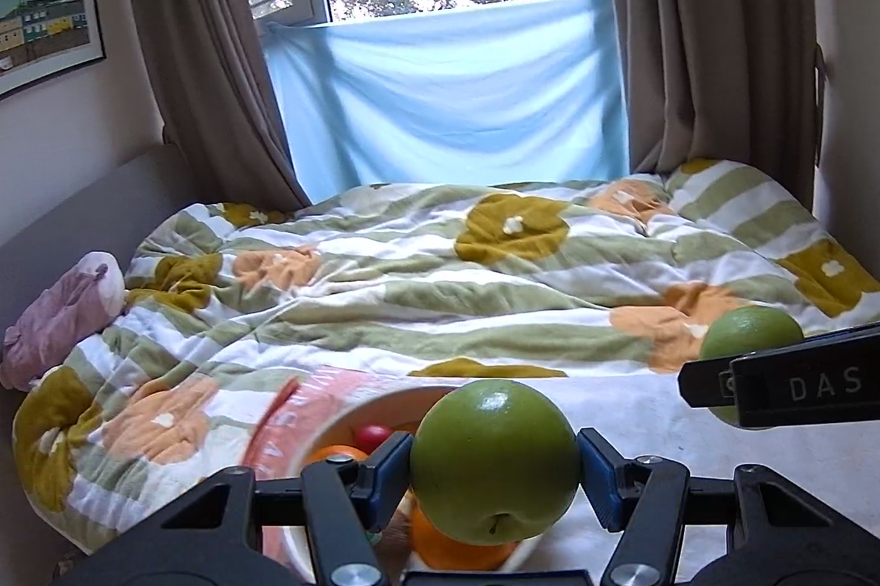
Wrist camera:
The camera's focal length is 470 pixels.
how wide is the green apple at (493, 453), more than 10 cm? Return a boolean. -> false
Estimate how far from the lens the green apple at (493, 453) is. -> 12.2 cm
